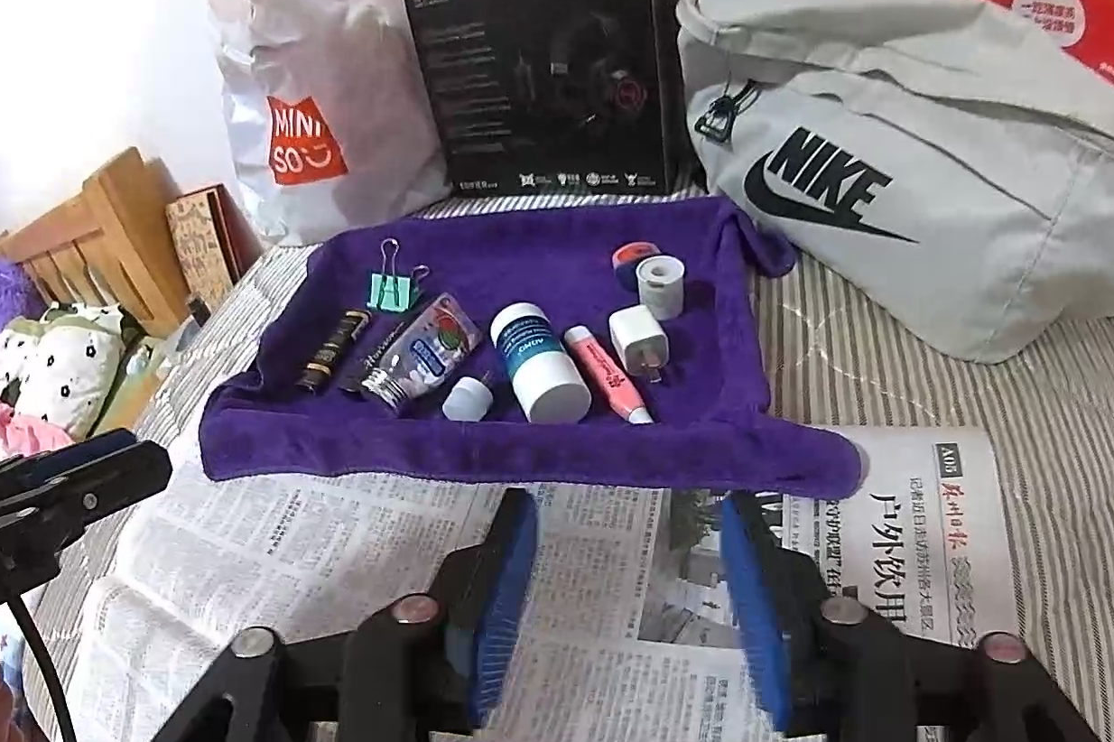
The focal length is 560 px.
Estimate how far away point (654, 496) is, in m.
0.273
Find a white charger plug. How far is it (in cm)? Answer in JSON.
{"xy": [635, 335], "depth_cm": 31.2}
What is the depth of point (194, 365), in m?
0.396
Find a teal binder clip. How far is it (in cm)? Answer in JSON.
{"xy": [391, 291], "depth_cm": 39.1}
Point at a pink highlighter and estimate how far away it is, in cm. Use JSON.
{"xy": [608, 373], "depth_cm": 31.4}
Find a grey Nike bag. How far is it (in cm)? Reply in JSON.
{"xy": [935, 155], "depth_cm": 26.4}
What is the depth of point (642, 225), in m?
0.399
